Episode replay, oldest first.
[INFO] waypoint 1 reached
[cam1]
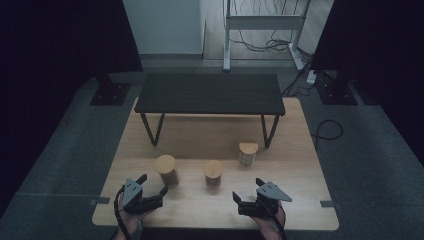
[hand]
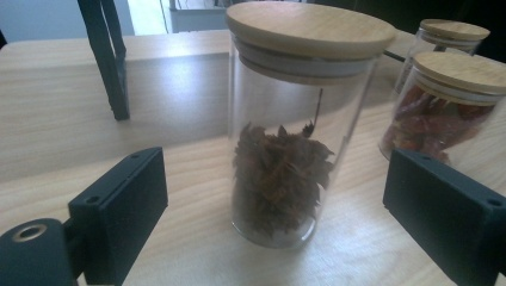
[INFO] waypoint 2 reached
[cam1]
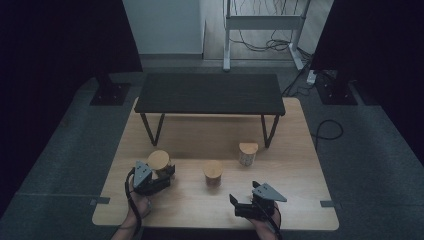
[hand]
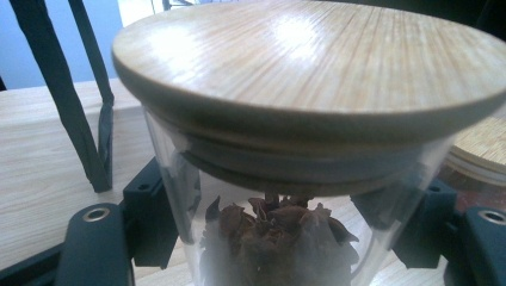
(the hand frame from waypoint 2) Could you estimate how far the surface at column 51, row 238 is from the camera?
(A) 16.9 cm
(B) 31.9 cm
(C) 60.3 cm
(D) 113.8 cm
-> A
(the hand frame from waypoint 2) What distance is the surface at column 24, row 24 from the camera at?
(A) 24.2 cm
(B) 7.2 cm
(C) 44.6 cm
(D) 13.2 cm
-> D
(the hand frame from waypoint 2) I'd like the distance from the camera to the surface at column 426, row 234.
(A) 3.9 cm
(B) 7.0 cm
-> B
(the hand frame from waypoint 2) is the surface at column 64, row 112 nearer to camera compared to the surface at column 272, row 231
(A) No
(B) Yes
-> A
